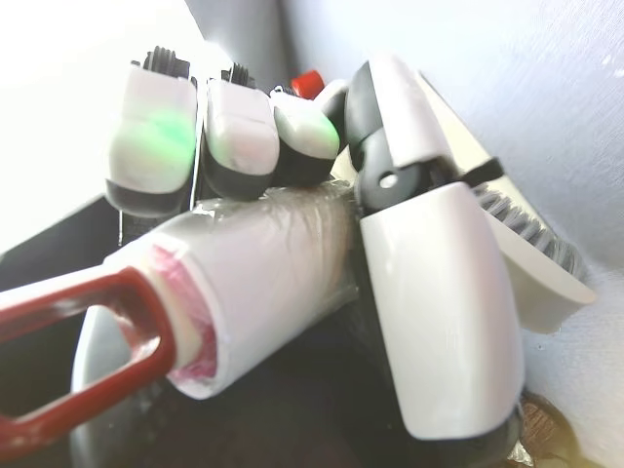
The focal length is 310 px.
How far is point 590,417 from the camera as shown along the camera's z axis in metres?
0.26

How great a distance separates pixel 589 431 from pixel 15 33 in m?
0.66

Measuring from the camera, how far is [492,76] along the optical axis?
6.98 inches

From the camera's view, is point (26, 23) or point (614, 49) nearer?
point (614, 49)

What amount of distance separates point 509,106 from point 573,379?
0.23 meters

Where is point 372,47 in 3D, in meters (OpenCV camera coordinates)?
(0.052, -0.180, 0.267)

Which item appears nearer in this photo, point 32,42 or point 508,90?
point 508,90

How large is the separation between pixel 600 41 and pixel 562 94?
0.094 feet

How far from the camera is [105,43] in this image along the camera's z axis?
1.029 ft

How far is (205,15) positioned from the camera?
1.098 ft

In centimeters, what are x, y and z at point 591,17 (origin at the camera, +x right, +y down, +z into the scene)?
(11.5, -9.8, 11.8)

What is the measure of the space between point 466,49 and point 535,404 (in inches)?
13.37

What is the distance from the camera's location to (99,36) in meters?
0.31

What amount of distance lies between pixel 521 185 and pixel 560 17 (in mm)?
99

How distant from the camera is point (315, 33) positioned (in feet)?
1.11

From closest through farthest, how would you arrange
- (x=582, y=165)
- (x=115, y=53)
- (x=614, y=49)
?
1. (x=614, y=49)
2. (x=582, y=165)
3. (x=115, y=53)

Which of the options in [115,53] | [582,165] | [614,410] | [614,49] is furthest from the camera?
[115,53]

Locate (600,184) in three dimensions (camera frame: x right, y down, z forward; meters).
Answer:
(0.149, -0.035, 0.153)

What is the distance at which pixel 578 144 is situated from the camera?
0.501 ft

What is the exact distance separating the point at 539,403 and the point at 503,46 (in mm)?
333

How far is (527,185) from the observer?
196 millimetres

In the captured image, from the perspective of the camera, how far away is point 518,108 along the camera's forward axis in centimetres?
17.4

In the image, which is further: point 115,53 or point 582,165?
point 115,53
